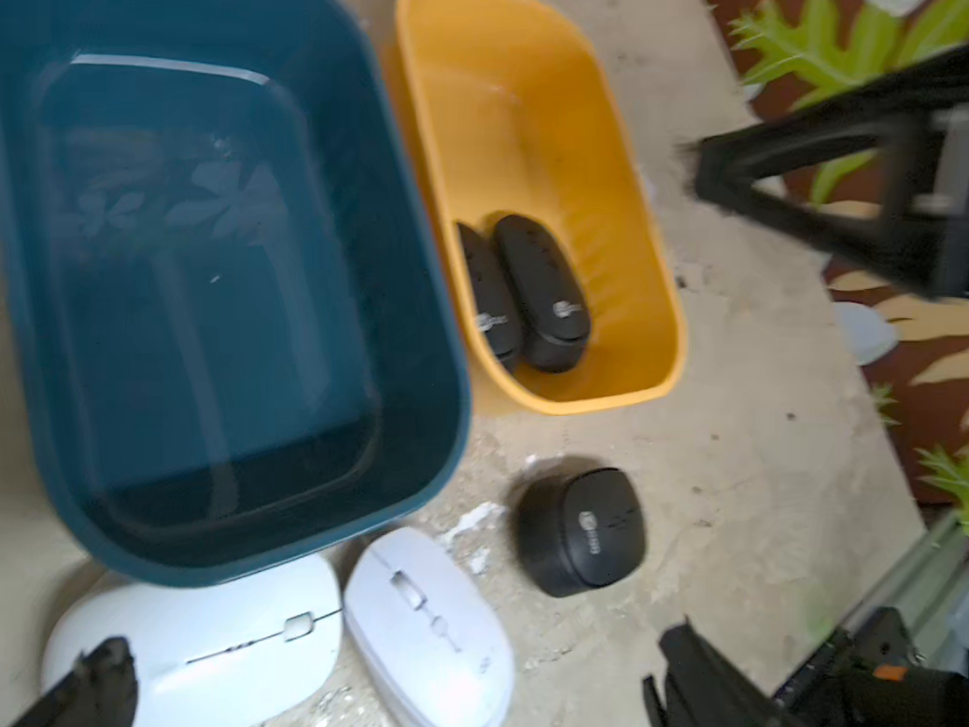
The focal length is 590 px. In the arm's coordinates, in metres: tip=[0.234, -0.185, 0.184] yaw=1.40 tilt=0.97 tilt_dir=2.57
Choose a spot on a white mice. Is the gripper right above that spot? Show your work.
White mice: pixel (203, 666)
Where the gripper would land: (209, 628)
Gap right in the image ≈ 0.000 m
Gap up in the image ≈ -0.011 m
Image right, in the arm's axes = (cos(yaw), sin(yaw)) = (cos(1.40), sin(1.40)) = (0.170, 0.985)
Image up, in the arm's axes = (-sin(yaw), cos(yaw)) = (-0.985, 0.170)
Move = gap right × image right + gap up × image up = 0.000 × (0.170, 0.985) + (-0.011) × (-0.985, 0.170) = (0.011, -0.002) m
Goal = tip + move = (0.234, -0.185) + (0.011, -0.002) = (0.245, -0.187) m
Length of the move = √(0.011² + (-0.002)²) = 0.011 m
Lined up (within 0.02 m)? 0.011 < 0.02, so yes
